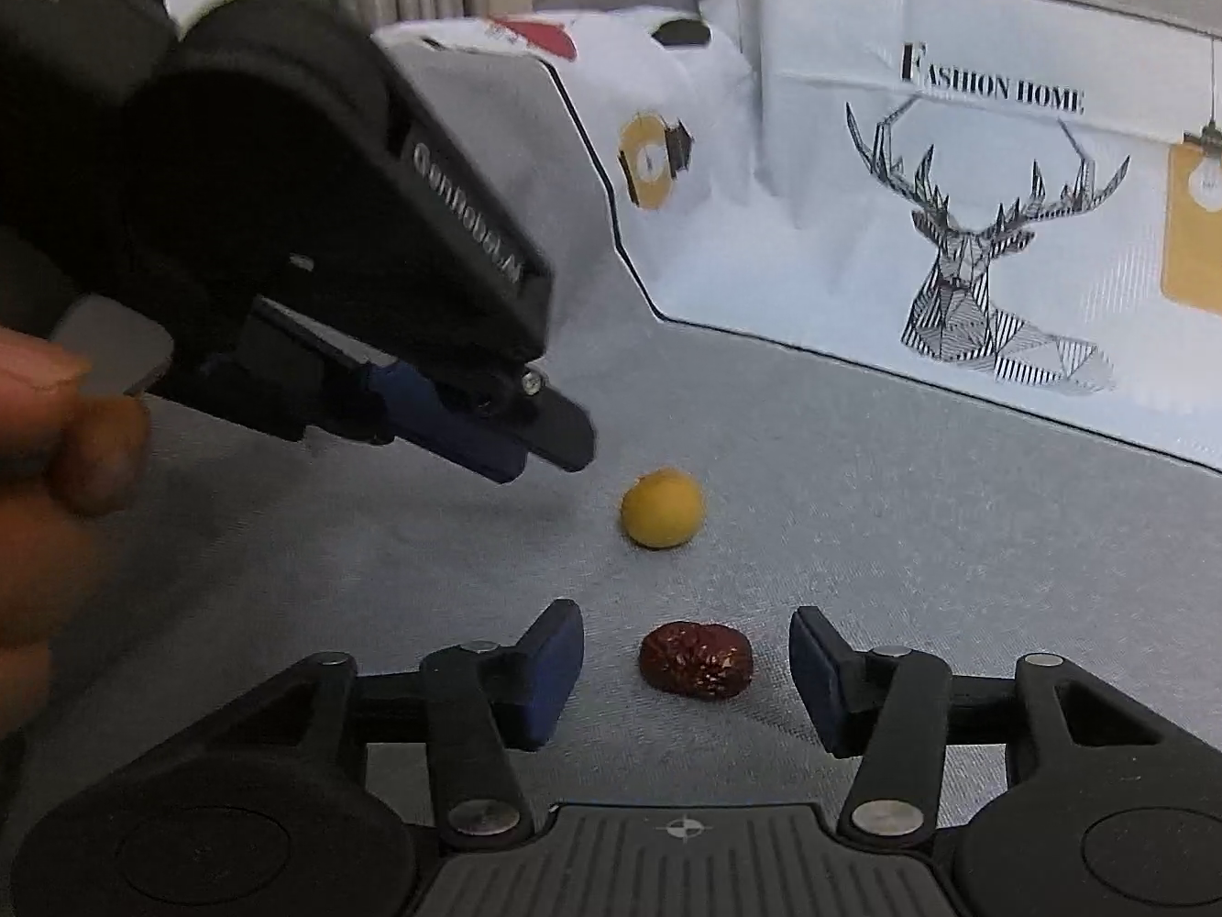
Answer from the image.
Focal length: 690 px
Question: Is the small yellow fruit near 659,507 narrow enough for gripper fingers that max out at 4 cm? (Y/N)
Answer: Y.

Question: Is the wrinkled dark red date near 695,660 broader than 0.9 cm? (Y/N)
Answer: Y.

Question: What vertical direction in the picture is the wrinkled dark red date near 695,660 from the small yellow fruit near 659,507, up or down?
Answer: down

